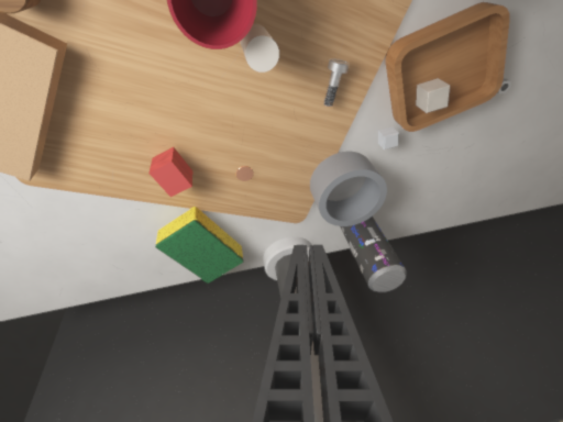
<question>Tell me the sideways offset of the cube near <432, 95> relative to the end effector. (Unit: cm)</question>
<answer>Should be 16.6 centimetres to the right.</answer>
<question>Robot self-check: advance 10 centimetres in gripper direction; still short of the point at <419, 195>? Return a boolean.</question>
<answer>true</answer>
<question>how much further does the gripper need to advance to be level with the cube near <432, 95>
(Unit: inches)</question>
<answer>That'd be 11.2 inches.</answer>
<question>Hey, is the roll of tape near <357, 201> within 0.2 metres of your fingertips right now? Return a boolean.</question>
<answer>false</answer>
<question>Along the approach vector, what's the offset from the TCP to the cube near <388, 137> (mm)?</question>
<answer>Approximately 286 millimetres.</answer>
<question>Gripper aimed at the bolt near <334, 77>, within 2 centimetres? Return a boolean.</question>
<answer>false</answer>
